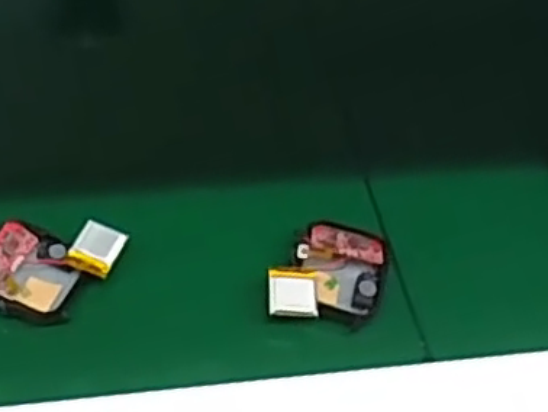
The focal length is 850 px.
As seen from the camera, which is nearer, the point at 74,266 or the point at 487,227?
the point at 74,266

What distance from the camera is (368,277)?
0.363m

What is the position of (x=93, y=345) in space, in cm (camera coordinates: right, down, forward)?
(-7.1, 5.5, 33.0)

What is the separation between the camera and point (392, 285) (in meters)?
0.372

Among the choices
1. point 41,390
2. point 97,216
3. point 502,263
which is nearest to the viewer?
point 41,390

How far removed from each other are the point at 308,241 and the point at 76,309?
100mm

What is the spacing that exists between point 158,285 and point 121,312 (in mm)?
19

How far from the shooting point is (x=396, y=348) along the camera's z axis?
0.355 m

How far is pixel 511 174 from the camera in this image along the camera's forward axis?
42.8 centimetres

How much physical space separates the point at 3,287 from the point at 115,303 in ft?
0.148

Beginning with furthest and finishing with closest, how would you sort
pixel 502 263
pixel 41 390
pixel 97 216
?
1. pixel 502 263
2. pixel 97 216
3. pixel 41 390

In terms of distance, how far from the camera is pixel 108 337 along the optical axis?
33.2 cm

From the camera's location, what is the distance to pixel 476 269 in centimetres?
38.8

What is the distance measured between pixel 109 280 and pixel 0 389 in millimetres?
59

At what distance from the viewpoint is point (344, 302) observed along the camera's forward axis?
1.175 ft

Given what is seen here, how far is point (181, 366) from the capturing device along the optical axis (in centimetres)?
33.6

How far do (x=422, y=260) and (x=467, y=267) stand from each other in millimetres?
20

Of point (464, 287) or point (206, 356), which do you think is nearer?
point (206, 356)

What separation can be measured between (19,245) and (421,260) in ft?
0.568

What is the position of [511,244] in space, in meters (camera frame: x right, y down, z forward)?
(0.105, 0.017, 0.398)

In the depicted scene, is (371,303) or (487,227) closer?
(371,303)

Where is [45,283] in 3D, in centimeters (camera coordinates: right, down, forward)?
(-9.3, 3.2, 34.1)

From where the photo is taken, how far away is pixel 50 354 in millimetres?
325
